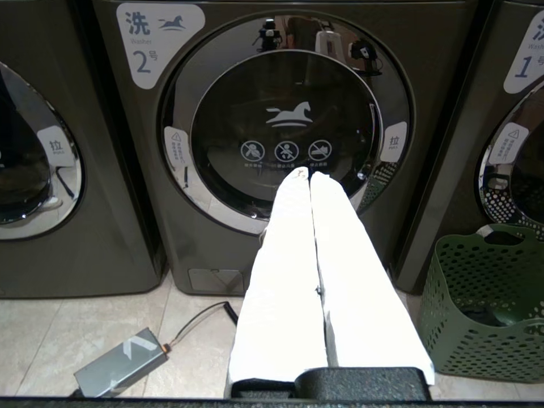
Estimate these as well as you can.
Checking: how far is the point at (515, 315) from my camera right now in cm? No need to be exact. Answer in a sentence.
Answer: The camera is 109 cm from the point at (515, 315).
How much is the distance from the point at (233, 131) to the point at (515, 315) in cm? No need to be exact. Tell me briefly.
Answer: approx 99 cm
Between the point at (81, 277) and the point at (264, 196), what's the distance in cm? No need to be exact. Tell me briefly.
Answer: 63 cm or so.
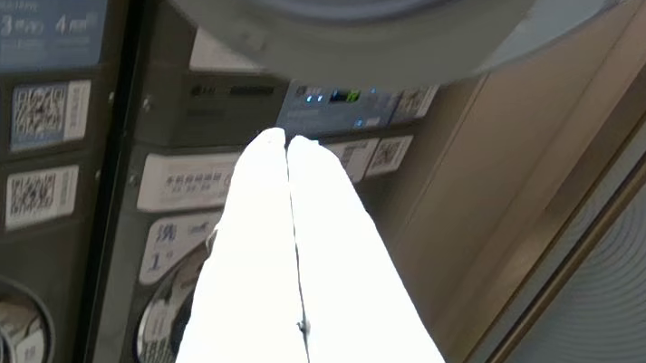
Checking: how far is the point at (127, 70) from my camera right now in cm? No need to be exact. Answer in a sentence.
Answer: The camera is 80 cm from the point at (127, 70).
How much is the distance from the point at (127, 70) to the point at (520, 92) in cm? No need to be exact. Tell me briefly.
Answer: approx 88 cm
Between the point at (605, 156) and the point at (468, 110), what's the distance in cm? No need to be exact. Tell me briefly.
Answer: 36 cm or so.
